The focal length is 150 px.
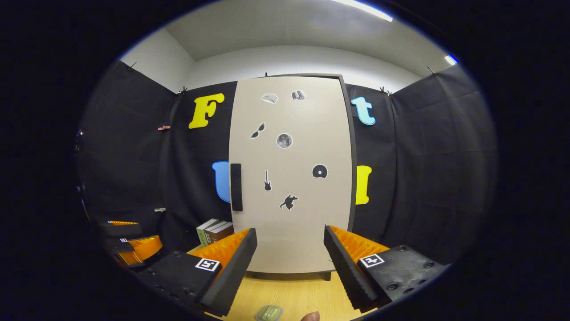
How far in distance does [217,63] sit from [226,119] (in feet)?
2.158

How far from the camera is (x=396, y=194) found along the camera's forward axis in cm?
94.8

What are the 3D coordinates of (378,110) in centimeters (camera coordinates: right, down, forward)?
(81.4, -52.7, 98.5)

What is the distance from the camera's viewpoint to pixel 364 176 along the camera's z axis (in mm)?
959

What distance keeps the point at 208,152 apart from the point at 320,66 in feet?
3.905

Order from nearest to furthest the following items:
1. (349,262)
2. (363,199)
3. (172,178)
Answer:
1. (349,262)
2. (172,178)
3. (363,199)

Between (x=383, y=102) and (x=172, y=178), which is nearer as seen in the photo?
(x=172, y=178)

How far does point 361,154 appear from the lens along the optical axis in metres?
0.958

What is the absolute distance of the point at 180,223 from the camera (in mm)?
600

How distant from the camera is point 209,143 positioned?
68.4 centimetres

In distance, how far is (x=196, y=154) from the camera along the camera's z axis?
2.199ft

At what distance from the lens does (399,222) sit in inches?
33.07

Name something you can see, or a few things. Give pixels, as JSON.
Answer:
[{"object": "lone sticker-covered cabinet", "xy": [291, 174]}]

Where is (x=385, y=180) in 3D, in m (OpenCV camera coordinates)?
(0.827, 0.154, 0.978)

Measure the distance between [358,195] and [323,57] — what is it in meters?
1.442

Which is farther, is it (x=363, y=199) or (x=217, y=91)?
(x=363, y=199)

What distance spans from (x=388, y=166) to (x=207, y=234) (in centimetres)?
134.1

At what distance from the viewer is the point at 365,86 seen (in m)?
1.003
